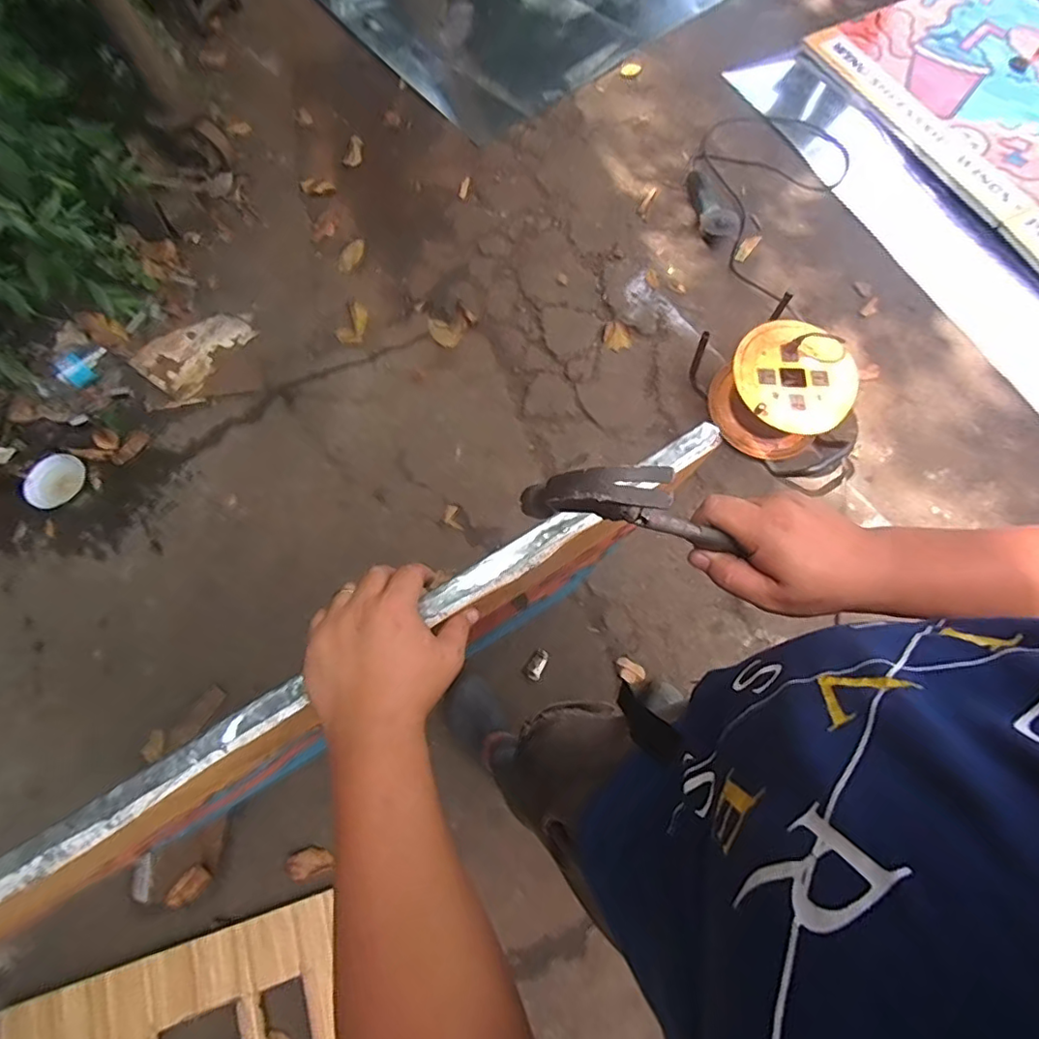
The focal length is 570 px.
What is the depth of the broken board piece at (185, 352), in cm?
157.9
